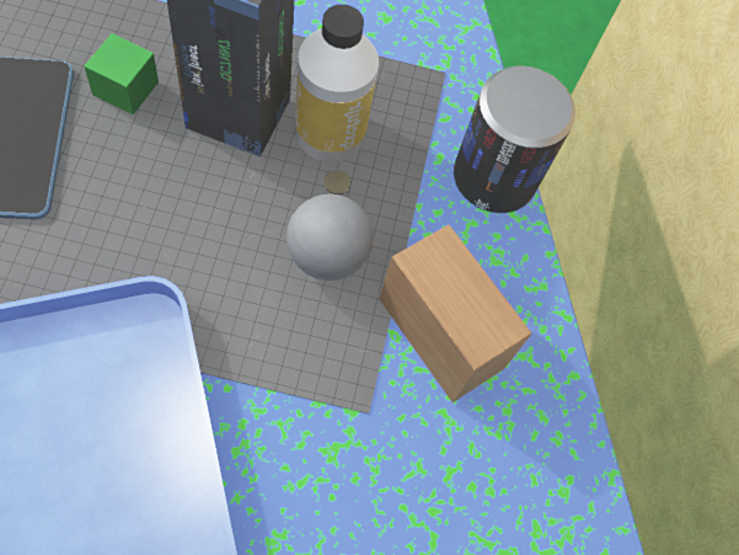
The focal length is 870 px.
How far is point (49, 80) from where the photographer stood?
28.70 inches

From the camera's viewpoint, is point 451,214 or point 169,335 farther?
point 451,214

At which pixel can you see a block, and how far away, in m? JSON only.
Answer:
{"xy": [451, 313], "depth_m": 0.603}

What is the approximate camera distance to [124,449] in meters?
0.615

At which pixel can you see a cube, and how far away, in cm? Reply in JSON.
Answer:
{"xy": [122, 73], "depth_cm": 70.2}

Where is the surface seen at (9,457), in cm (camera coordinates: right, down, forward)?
(-25.0, 12.4, 60.5)

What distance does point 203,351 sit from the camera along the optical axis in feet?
2.148

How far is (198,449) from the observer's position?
0.621 m

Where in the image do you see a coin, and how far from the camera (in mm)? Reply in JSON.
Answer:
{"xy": [337, 182], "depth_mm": 726}

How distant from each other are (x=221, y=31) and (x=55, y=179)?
20.2 centimetres

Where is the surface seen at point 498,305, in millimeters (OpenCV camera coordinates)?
(91, 20, 609)

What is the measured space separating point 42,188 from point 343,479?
1.074 feet

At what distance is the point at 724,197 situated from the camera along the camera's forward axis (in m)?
0.839

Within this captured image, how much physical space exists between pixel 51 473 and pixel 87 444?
0.030 meters

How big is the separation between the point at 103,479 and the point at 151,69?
0.335m

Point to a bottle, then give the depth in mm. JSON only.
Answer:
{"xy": [335, 86], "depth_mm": 645}

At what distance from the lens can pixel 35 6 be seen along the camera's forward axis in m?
0.769

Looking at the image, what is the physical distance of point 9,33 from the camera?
0.754 metres

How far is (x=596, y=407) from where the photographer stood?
0.672 meters
